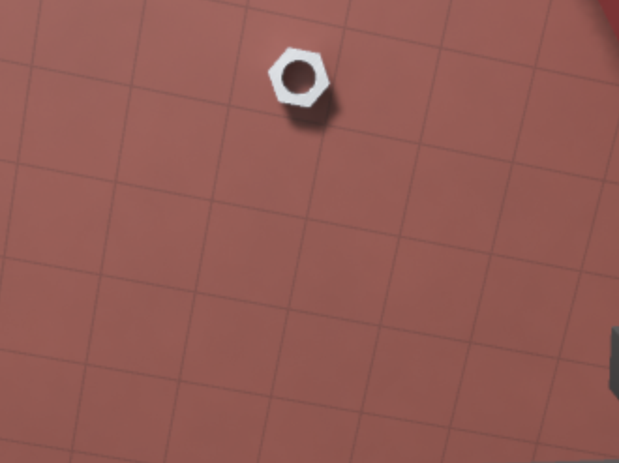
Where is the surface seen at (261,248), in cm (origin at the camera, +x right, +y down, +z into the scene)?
(-1.5, 0.5, 27.1)

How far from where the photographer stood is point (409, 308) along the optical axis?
275 millimetres

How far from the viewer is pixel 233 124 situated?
10.35 inches

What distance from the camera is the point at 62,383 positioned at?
10.99 inches

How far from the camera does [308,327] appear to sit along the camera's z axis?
27.6 centimetres

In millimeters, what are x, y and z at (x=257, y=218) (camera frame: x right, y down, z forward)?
(-16, -4, 269)

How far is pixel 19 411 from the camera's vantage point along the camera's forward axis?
0.922ft

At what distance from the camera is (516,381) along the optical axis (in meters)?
0.280

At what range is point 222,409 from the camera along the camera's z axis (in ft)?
0.923

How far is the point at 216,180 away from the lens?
26.6 cm

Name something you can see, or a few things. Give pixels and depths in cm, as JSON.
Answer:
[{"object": "nut", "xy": [284, 90], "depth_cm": 25.3}]
